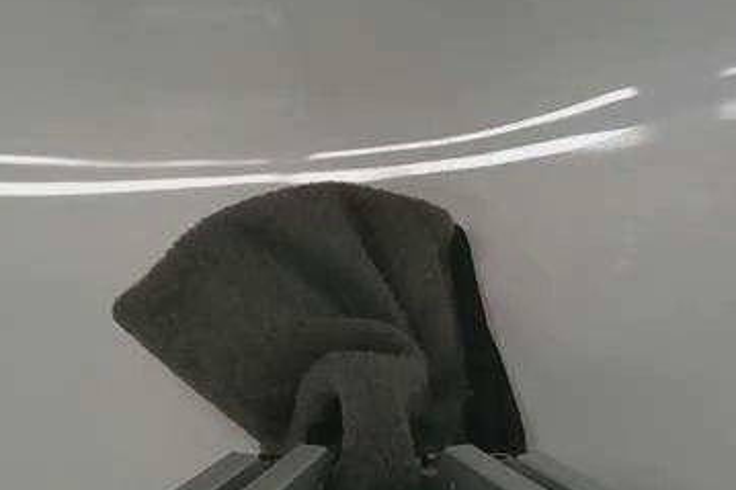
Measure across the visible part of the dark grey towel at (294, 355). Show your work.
Physical size ≈ 7.8 cm
Opposite edges: (193, 386), (478, 300)
Apparent size = √((478 − 193)² + (386 − 300)²) = 298 px
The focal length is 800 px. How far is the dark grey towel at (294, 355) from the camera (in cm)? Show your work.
Depth = focal length × physical size / apparent size = 800 × 7.8 / 298 = 20.9 cm
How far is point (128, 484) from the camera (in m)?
0.244
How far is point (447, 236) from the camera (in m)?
0.214
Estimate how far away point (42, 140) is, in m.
0.277
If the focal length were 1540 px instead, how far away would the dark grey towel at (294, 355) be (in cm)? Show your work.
Depth = focal length × physical size / apparent size = 1540 × 7.8 / 298 = 40.3 cm
